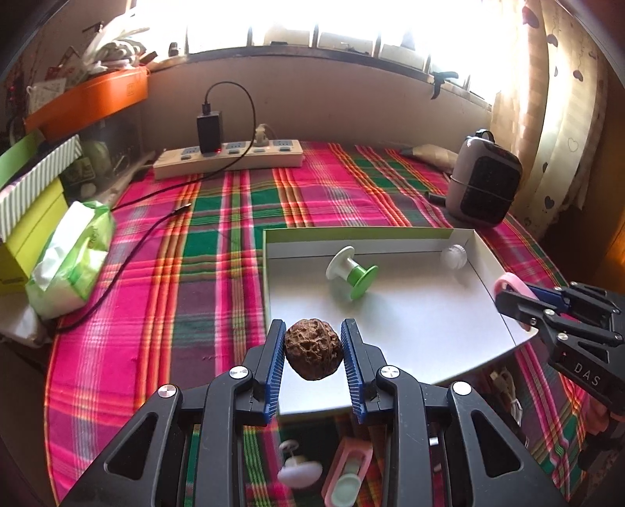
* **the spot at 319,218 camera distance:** 11 in.
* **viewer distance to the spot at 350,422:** 5 in.
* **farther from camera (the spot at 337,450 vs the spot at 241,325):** The spot at 241,325.
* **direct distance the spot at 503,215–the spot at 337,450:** 15 in.
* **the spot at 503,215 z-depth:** 11 in.
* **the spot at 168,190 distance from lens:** 12 in.
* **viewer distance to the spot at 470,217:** 12 in.
